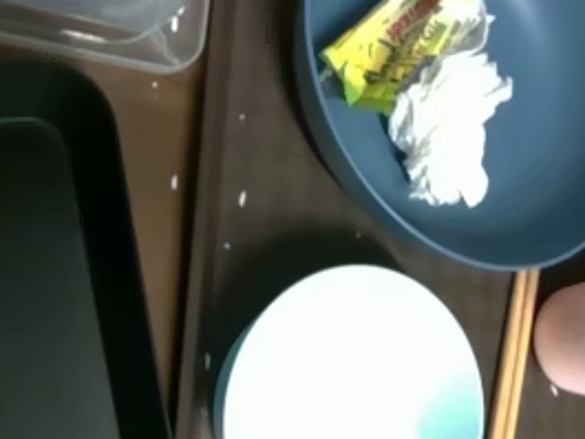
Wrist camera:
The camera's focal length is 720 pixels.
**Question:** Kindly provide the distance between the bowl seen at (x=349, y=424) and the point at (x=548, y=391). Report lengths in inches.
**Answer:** Roughly 5.4 in.

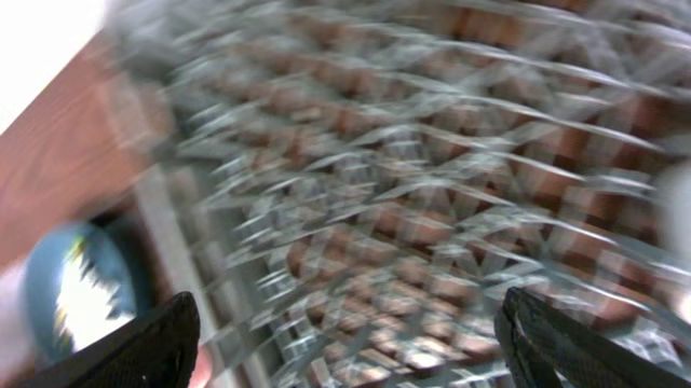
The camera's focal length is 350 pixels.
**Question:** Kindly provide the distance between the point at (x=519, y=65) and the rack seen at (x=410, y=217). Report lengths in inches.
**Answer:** Roughly 6.1 in.

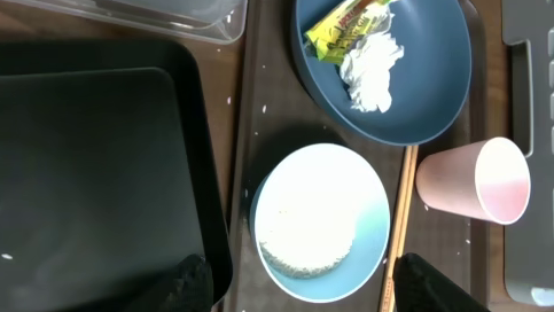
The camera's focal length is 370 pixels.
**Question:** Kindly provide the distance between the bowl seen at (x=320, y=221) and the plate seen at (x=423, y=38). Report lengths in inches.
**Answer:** Roughly 9.0 in.

